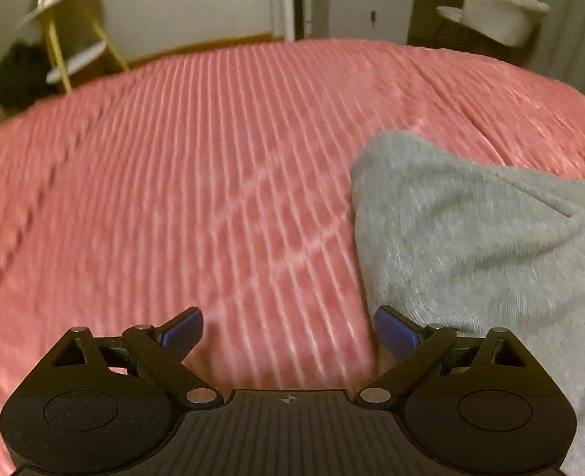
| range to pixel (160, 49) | 140.9 cm. |
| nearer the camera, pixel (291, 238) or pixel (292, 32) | Pixel (291, 238). |
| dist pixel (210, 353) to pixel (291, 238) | 9.9 cm. |
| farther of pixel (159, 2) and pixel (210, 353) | Pixel (159, 2). |
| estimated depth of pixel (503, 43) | 88.9 cm. |
